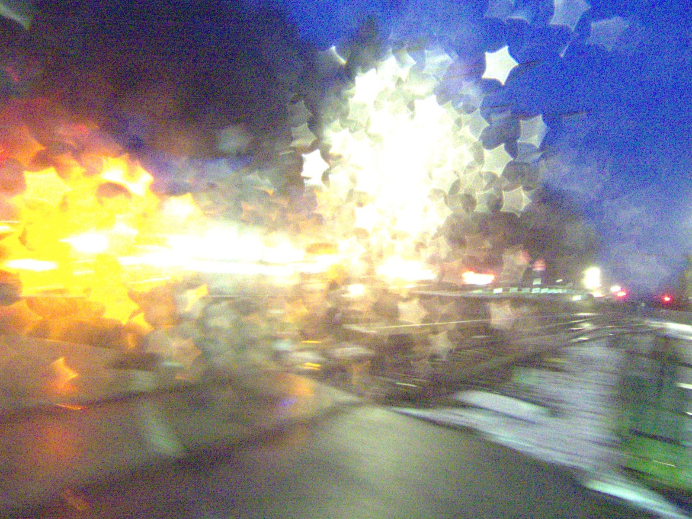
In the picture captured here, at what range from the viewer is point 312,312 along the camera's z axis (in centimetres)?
986

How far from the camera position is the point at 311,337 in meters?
8.82

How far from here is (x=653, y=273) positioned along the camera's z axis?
381 cm

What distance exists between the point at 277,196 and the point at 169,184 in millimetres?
25729

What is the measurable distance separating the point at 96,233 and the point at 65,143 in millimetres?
24689

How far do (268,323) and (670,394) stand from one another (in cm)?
573

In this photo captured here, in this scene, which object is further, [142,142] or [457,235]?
[457,235]

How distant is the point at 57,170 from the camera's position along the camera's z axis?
24.6 m

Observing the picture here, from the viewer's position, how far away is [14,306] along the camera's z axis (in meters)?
6.21

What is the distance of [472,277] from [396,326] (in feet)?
65.6

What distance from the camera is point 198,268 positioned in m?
27.9

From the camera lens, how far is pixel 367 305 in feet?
39.9

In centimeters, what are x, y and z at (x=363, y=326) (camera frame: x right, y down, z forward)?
(44, 158, 1041)

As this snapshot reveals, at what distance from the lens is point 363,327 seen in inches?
395

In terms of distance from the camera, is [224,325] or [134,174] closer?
[224,325]

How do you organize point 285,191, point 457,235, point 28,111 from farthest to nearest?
point 457,235
point 28,111
point 285,191

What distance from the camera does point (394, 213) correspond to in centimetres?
5662

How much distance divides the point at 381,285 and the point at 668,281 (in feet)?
30.2

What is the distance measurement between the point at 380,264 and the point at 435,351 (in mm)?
3880

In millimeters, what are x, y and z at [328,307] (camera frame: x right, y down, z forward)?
(-372, 1008, 9222)

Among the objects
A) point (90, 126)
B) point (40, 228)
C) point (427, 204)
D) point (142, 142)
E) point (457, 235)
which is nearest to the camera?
point (40, 228)

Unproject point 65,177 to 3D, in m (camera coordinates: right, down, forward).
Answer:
(-16.16, -4.54, 24.96)

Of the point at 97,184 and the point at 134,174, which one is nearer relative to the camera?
the point at 97,184
